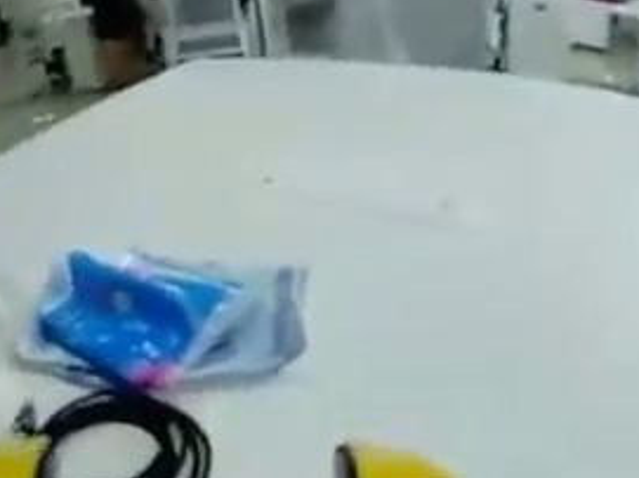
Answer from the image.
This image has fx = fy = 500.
Of the spot at pixel (536, 1) and the spot at pixel (543, 344), the shallower in depth is the spot at pixel (543, 344).
The z-distance from the camera to the spot at pixel (159, 191) is 0.5 metres.
The distance between the lens and the spot at pixel (95, 22) is 3.2 metres.
Out of the spot at pixel (20, 34) and the spot at pixel (501, 125), the one further from the camera is the spot at pixel (20, 34).
The spot at pixel (15, 3) sits 4.3 metres from the camera.
